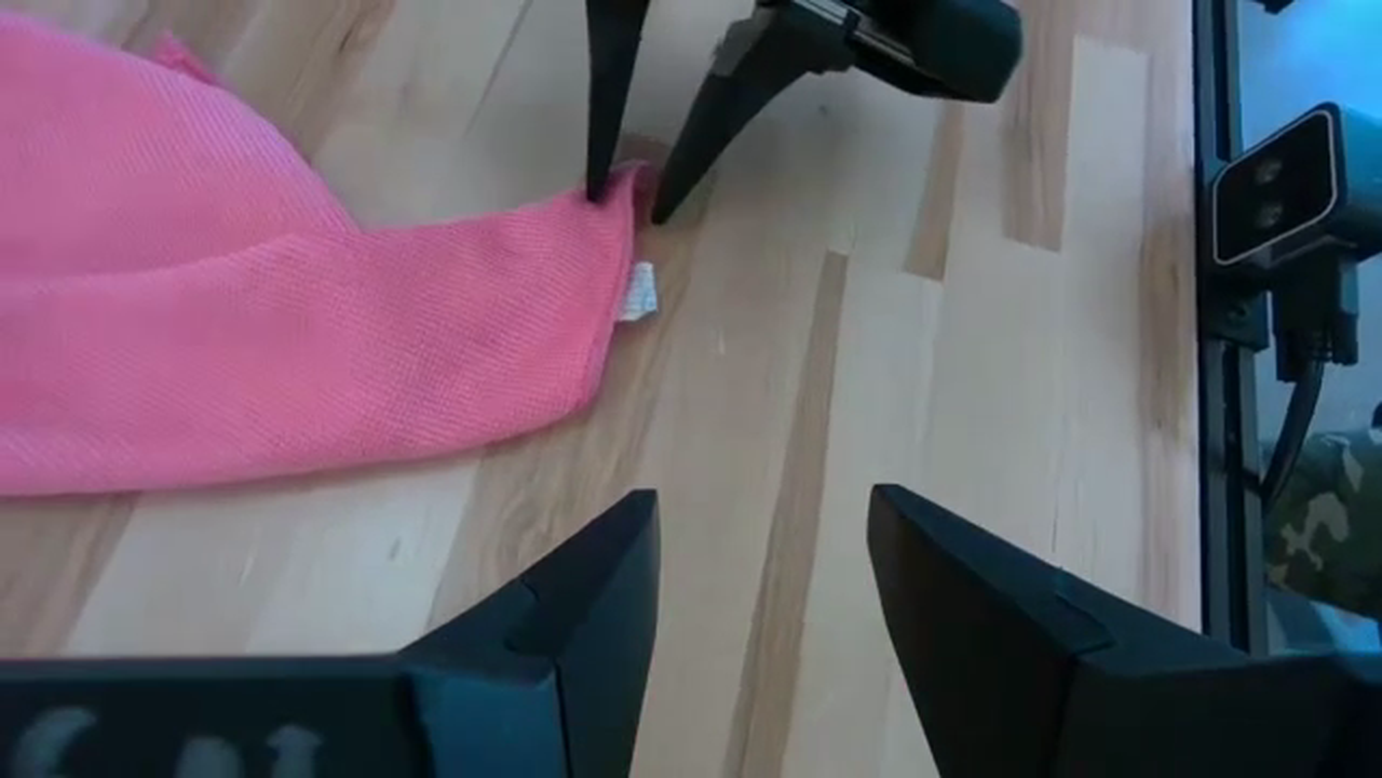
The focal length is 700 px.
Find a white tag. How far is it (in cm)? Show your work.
Location: (642, 292)
Opposite edges: (634, 320), (652, 266)
Apparent size = √((652 - 634)² + (320 - 266)²) = 57 px
Physical size ≈ 1.9 cm
Depth = focal length × physical size / apparent size = 700 × 1.9 / 57 = 23.3 cm
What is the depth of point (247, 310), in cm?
19.9
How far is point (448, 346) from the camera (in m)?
0.20
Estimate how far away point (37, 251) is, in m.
0.20
